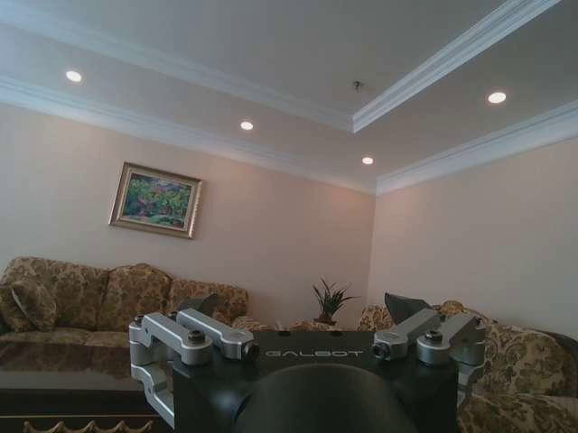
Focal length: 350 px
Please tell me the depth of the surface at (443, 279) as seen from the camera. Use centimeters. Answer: ~328.9 cm
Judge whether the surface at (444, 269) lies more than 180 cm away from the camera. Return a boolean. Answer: true
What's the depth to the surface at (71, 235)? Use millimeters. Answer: ~3258 mm
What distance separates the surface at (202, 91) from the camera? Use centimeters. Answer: ~298.4 cm
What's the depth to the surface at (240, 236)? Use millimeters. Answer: ~3858 mm
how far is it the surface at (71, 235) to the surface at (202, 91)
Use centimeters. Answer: ~180.3 cm
